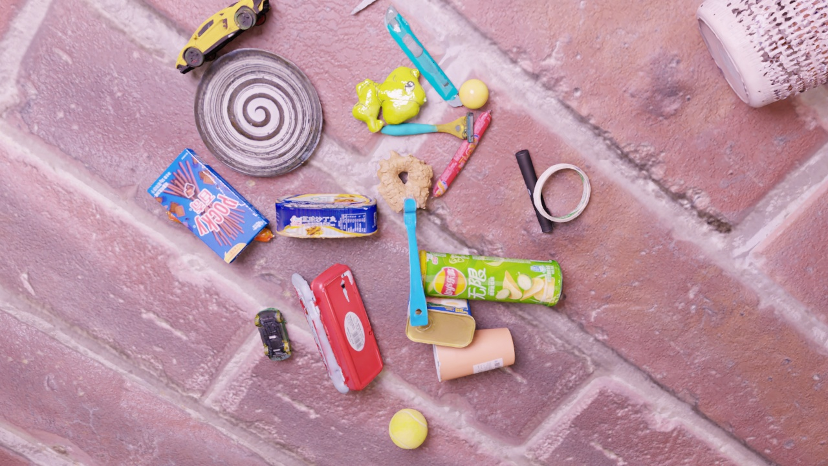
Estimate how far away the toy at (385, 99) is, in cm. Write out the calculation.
Edges: (352, 113), (422, 86)
Real size parallel to the image plane ≈ 10.4 cm
Apparent size = sqrt((422 - 352)^2 + (113 - 86)^2) = 75 px
Focal length ≈ 590 px
Depth = focal length * real size / apparent size = 590 * 10.4 / 75 = 81.8 cm
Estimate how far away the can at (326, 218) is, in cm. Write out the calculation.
Edges: (276, 215), (376, 215)
Real size parallel to the image plane ≈ 14.6 cm
Apparent size = 376 - 276 = 100 px
Depth = focal length * real size / apparent size = 590 * 14.6 / 100 = 86.1 cm
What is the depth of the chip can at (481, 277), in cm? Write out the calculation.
Edges: (420, 272), (562, 283)
Real size parallel to the image plane ≈ 21.6 cm
Apparent size = sqrt((562 - 420)^2 + (283 - 272)^2) = 142 px
Depth = focal length * real size / apparent size = 590 * 21.6 / 142 = 89.7 cm
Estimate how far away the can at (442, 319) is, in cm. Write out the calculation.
Edges: (406, 323), (475, 323)
Real size parallel to the image plane ≈ 10.7 cm
Apparent size = 475 - 406 = 69 px
Depth = focal length * real size / apparent size = 590 * 10.7 / 69 = 91.5 cm
